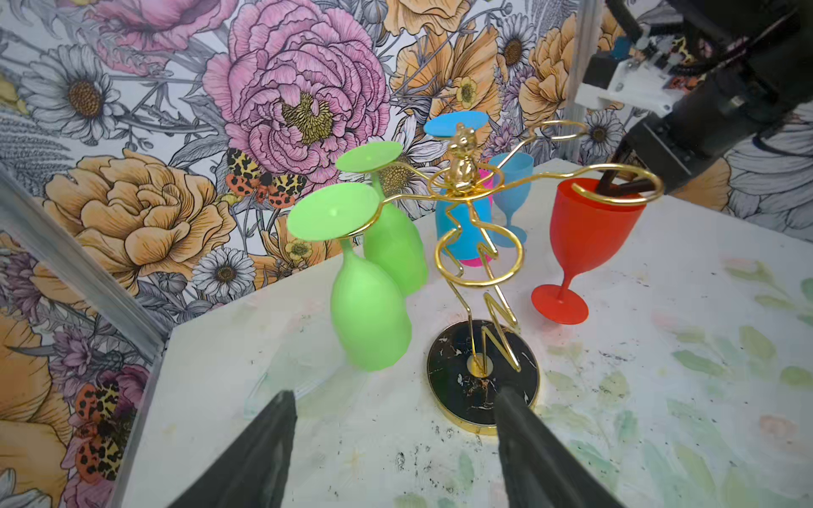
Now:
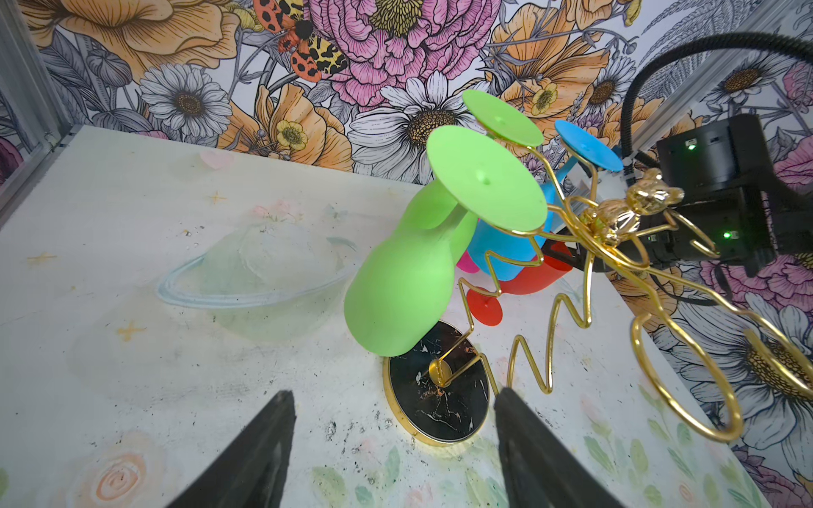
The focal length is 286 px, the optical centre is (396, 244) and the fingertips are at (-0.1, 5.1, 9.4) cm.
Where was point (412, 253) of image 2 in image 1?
[348, 282]
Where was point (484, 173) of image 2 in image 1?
[336, 209]
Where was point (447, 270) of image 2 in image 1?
[369, 280]
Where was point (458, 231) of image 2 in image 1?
[397, 244]
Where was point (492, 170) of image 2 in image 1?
[343, 203]
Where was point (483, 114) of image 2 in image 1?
[356, 162]
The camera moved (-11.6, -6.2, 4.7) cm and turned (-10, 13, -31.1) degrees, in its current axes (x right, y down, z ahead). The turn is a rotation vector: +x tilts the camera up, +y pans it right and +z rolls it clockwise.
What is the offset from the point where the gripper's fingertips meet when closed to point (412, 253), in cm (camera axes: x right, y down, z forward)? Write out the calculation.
Match in image 1: (348, 282)
Lens distortion: small
With the camera's turn undone = (348, 282) rotated by (10, -13, 31.1) degrees = (280, 184)
Disparity in x = 280 - 412 = -132 px
Pixels from centre = 280 - 396 = -116 px
Depth = (focal length * move right - pixels from centre * move ahead) / disparity = (286 * (-11.6) - (-116) * 4.7) / (-132) = (-3317.6 - (-545.2)) / (-132) = -2772.4 / (-132) = 21.0 cm
Right of the camera = (x - centre x) * depth / focal length = (412 - 396) * 21.0 / 286 = 1.2 cm
Down from the camera = (y - centre y) * depth / focal length = (253 - 244) * 21.0 / 286 = 0.7 cm
From the fingertips = (right, down, depth) - fingertips = (1.2, 0.7, 21.0) - (-0.1, 5.1, 9.4) = (1.3, -4.4, 11.6) cm
Would closing now pinch that exact spot? no
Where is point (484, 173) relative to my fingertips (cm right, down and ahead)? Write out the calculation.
Match in image 1: (336, 209)
Lens distortion: small
With the camera's turn undone = (336, 209) rotated by (10, -13, 31.1) degrees = (307, 107)
Disparity in x = 307 - 484 = -177 px
Pixels from centre = 307 - 396 = -89 px
Depth = (focal length * move right - pixels from centre * move ahead) / disparity = (286 * (-11.6) - (-89) * 4.7) / (-177) = (-3317.6 - (-418.3)) / (-177) = -2899.3 / (-177) = 16.4 cm
Right of the camera: about 5.0 cm
Down from the camera: about -3.8 cm
From the fingertips = (right, down, depth) - fingertips = (5.0, -3.8, 16.4) - (-0.1, 5.1, 9.4) = (5.1, -8.9, 7.0) cm
Would closing now pinch that exact spot? no
